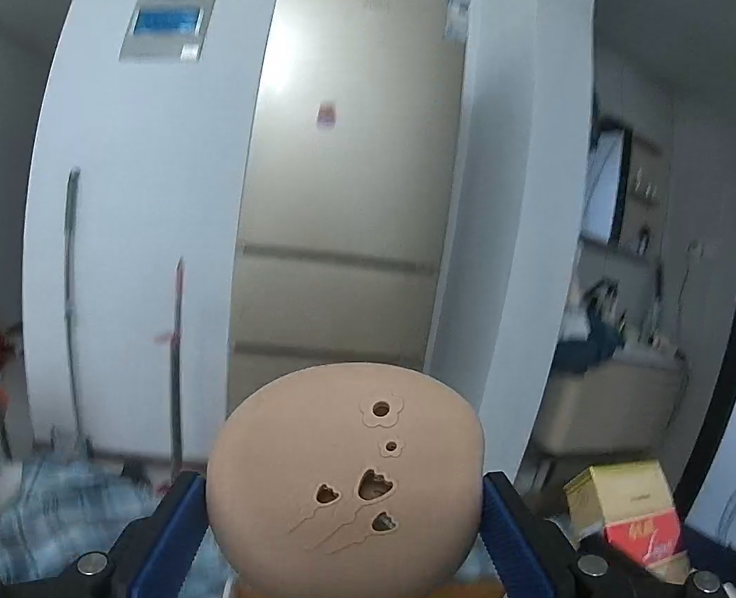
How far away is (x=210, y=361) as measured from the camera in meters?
1.512

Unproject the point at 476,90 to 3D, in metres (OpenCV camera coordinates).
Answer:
(0.441, -0.852, 1.551)

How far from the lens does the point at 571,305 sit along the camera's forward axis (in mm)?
1336

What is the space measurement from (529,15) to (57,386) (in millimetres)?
2247

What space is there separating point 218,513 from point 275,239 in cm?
95.7

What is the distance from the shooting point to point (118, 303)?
1399 mm

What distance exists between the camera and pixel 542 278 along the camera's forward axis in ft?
4.159

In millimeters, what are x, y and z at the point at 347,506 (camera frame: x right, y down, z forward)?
(-5, 48, 92)

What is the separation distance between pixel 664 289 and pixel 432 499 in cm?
229.8

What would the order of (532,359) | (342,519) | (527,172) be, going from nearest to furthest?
(342,519) → (527,172) → (532,359)

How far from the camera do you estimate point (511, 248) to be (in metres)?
1.256

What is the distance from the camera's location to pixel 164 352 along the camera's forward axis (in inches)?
57.84

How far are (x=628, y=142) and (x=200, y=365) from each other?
7.102ft

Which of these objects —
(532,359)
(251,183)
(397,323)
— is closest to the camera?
(251,183)

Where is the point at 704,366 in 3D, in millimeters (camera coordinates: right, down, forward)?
(1568, 238, 1521)

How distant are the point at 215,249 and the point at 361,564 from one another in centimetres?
149.1

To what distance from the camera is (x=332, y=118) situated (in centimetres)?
98.8

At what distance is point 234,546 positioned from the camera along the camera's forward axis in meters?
0.088

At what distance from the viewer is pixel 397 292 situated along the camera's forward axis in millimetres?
1097

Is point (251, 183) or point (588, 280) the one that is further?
point (588, 280)

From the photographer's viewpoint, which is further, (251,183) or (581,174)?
(581,174)

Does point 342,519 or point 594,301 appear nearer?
point 342,519

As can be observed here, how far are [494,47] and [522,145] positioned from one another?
533mm
